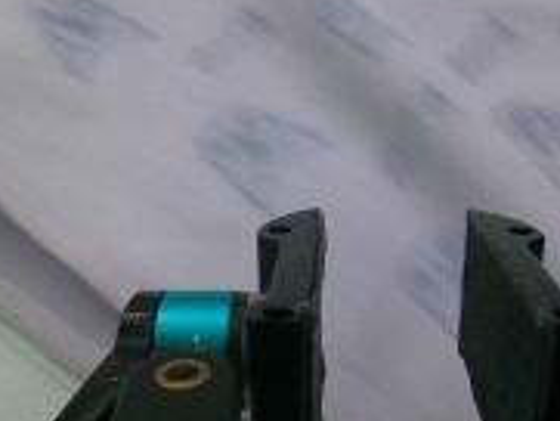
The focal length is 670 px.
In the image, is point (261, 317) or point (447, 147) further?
point (447, 147)

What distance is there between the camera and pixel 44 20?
0.206m

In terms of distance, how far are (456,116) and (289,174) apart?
0.161 feet

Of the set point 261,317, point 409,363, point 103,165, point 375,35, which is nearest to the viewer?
point 261,317

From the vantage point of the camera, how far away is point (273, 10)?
21.0 cm

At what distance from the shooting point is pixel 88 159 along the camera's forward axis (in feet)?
0.584

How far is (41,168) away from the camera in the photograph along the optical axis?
17.5cm

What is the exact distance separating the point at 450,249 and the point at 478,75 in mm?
58

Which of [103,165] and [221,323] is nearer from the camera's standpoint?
[221,323]

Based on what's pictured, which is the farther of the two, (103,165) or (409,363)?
(103,165)

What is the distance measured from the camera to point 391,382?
5.66 inches

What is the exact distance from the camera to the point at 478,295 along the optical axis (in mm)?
95

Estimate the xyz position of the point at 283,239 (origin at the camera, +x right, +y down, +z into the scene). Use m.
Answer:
(0.001, 0.004, 0.095)

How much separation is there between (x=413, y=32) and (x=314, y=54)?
31 millimetres

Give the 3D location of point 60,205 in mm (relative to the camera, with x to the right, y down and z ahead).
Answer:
(-53, -1, 169)

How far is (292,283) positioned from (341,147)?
105 mm

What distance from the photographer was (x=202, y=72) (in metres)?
0.196

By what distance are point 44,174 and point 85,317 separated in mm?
42

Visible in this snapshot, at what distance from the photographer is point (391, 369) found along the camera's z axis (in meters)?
0.146

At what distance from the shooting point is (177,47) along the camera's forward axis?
20.1cm

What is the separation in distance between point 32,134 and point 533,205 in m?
0.132

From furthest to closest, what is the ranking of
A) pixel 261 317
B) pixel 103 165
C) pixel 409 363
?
1. pixel 103 165
2. pixel 409 363
3. pixel 261 317

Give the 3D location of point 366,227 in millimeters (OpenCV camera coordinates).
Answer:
(22, 4, 167)
